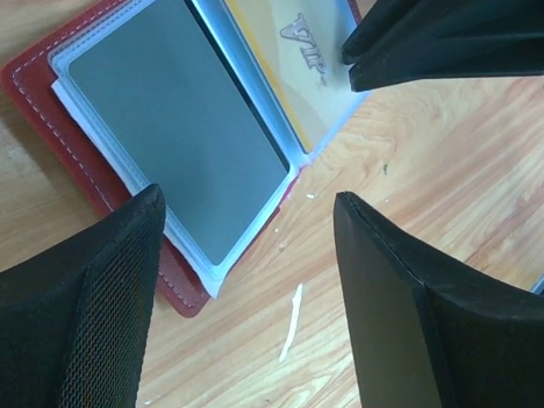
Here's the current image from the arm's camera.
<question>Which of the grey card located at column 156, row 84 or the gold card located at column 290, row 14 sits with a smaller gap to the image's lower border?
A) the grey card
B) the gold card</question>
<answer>A</answer>
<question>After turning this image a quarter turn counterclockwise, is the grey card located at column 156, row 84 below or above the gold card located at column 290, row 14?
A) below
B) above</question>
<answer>A</answer>
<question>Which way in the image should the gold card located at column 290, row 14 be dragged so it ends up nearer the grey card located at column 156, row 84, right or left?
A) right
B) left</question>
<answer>B</answer>
